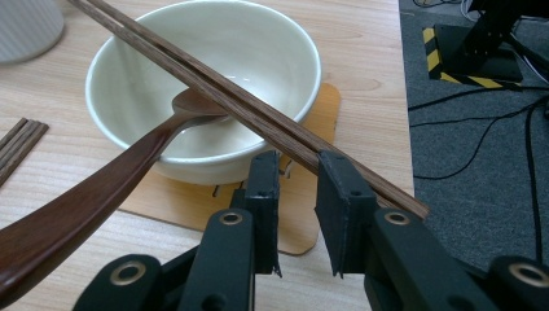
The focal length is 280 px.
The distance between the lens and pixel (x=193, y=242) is 0.166 meters.
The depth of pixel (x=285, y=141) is 0.106 meters.
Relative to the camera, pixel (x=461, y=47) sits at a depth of 1.145 meters.
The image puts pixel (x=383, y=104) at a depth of 0.225 meters.
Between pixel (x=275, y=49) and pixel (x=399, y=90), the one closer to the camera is pixel (x=275, y=49).
